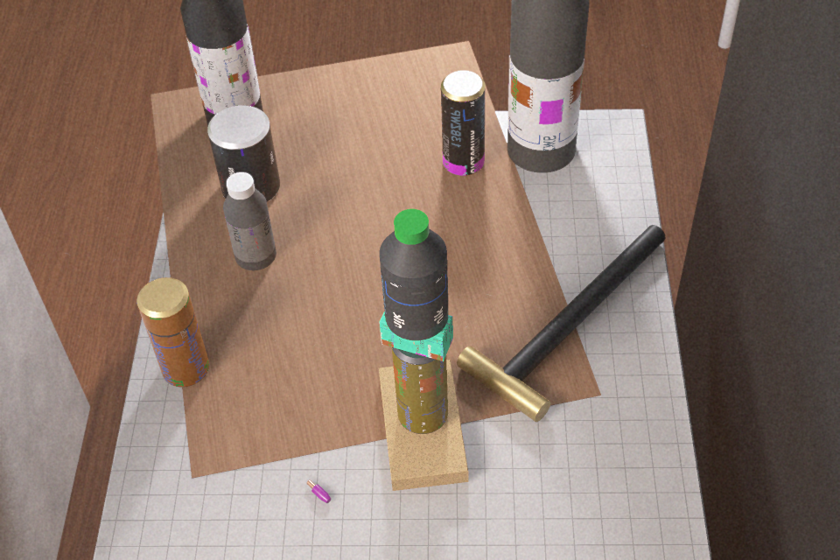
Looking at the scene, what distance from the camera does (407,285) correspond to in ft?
3.43

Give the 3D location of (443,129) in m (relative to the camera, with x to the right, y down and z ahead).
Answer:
(0.028, -0.184, 1.465)

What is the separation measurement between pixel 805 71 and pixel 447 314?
43.2 centimetres

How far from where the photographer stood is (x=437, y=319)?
109.5 cm

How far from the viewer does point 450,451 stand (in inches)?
48.39

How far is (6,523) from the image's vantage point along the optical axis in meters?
1.77

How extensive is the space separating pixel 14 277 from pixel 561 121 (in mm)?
889

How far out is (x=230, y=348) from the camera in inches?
53.18

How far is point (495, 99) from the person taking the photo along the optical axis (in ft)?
8.71

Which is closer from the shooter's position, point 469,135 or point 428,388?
point 428,388

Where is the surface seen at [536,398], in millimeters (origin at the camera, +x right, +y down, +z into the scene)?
(123, 125, 1263)

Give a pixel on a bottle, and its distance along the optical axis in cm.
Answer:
(414, 277), 103.7 cm

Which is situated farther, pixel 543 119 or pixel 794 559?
pixel 543 119

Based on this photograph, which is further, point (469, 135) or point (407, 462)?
point (469, 135)

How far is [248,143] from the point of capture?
4.606 ft

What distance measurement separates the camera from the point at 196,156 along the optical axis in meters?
1.55

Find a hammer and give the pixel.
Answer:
[556, 332]

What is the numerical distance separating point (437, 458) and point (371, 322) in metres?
0.21

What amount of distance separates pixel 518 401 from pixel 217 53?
56.7 cm
